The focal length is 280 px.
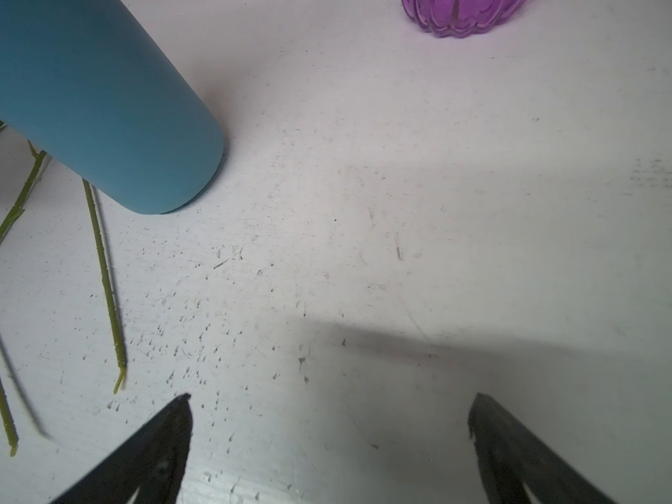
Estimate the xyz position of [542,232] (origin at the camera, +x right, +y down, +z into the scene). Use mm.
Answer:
(113, -10, 156)

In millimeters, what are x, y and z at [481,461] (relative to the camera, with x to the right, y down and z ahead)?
(45, 61, 90)

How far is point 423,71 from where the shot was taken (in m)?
0.222

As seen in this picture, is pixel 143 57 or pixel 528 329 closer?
pixel 528 329

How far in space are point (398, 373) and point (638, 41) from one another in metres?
0.258

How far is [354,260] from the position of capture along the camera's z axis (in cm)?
17.5

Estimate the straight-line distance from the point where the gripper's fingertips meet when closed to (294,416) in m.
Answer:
0.066

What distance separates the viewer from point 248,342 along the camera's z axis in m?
0.171

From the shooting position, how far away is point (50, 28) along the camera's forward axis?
0.126m

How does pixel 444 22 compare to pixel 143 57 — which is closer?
pixel 143 57

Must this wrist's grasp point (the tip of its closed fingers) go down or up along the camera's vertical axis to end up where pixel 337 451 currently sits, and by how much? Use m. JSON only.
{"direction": "down", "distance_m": 0.042}

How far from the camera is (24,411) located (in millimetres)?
188

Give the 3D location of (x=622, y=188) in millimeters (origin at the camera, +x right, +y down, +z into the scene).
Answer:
(156, -33, 156)

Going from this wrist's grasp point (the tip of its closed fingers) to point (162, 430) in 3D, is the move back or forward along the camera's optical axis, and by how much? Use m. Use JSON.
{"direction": "back", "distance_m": 0.017}

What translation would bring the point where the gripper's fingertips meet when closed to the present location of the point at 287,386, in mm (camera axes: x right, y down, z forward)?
(-25, 20, 61)

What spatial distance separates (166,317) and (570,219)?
252 millimetres

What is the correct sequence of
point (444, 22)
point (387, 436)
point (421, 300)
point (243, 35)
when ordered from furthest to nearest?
point (243, 35)
point (444, 22)
point (421, 300)
point (387, 436)

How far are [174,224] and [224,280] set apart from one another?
7.1 centimetres

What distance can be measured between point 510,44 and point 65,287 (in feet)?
1.271

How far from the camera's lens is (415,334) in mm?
151

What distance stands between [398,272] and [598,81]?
7.00 inches

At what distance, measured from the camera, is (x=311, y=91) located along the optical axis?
0.801ft

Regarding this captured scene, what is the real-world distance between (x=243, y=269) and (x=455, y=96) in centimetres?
19.1

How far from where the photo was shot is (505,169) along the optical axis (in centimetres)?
17.5

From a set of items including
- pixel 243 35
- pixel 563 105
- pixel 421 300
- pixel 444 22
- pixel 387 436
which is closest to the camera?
pixel 387 436

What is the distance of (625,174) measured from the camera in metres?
0.158

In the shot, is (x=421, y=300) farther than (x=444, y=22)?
No
